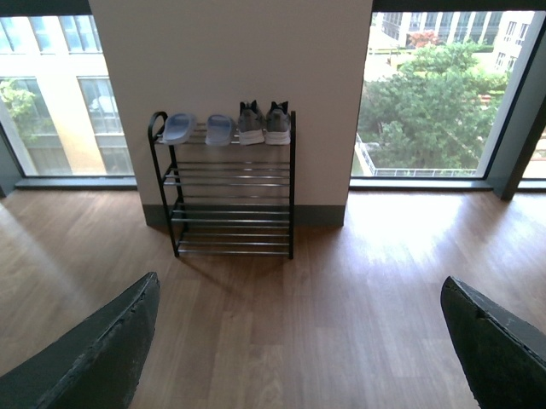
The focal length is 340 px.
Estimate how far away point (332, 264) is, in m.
1.279
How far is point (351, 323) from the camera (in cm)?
105.1
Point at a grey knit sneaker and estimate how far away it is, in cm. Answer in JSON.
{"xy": [251, 123], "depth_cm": 117.2}
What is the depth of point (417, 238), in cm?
140.0
